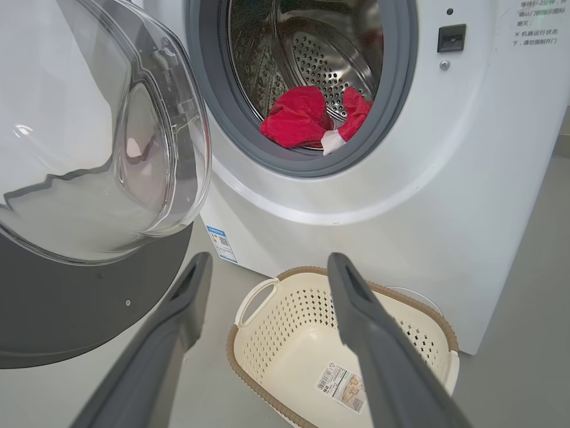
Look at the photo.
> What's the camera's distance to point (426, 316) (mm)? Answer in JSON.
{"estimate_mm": 425}
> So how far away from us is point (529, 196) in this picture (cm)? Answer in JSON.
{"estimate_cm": 30.6}
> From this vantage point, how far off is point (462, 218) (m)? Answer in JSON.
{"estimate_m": 0.357}
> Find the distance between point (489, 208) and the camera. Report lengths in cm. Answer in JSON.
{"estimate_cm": 33.4}
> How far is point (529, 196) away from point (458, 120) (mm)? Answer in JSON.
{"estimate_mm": 102}
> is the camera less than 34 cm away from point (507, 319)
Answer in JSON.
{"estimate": false}
